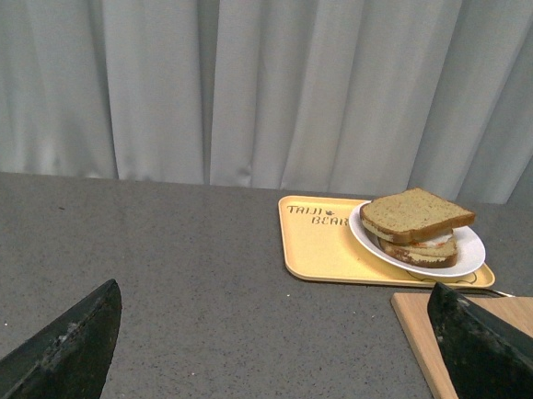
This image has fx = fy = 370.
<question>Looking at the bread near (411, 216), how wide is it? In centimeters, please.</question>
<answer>Maybe 15 centimeters.</answer>
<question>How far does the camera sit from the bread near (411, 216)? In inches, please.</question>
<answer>That's 22 inches.</answer>
